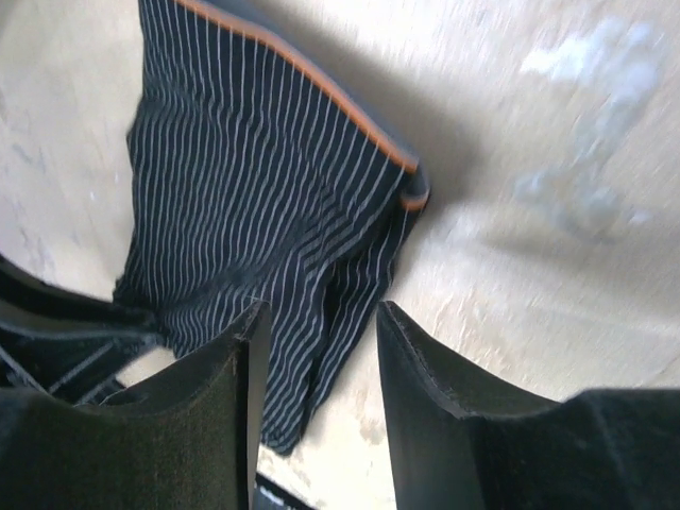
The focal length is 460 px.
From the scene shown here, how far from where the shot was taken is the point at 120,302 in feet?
1.149

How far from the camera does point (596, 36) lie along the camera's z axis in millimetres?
118

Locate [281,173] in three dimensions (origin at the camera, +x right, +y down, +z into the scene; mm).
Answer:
(-25, -33, 191)

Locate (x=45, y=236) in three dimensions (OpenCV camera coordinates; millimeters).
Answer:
(-308, -19, 470)

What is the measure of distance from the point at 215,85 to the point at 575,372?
6.86 inches

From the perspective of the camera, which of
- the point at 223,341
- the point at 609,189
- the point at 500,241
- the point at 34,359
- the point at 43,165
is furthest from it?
the point at 43,165

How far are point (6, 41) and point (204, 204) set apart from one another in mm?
245

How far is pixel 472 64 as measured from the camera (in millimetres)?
139

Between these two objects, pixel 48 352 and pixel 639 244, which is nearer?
pixel 639 244

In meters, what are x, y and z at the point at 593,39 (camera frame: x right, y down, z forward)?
(0.064, -0.054, 0.118)

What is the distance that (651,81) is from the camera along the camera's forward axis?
11.4 cm

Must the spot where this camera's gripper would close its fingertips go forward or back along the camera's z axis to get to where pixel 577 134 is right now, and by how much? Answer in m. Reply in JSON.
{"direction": "back", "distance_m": 0.020}

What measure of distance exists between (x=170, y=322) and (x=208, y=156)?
0.157m

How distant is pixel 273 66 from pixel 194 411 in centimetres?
13.6

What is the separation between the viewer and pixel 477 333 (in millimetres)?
177

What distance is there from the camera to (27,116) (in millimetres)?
371

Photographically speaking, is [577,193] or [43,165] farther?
[43,165]

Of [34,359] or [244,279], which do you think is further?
[34,359]

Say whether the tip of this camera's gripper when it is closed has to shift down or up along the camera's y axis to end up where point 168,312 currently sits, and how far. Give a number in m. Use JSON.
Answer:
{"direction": "down", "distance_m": 0.024}

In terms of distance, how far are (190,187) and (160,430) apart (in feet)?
0.670

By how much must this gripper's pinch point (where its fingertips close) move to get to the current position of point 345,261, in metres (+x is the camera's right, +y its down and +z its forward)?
(0.008, -0.015, 0.030)

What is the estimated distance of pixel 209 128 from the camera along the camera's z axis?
20.7cm

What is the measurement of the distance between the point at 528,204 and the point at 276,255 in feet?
0.368

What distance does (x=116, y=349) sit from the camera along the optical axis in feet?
1.024

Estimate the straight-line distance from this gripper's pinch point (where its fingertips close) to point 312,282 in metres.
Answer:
0.043

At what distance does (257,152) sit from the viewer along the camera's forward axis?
194 mm

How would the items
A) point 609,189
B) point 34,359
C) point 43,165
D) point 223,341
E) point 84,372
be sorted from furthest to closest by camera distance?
point 43,165 → point 84,372 → point 34,359 → point 609,189 → point 223,341
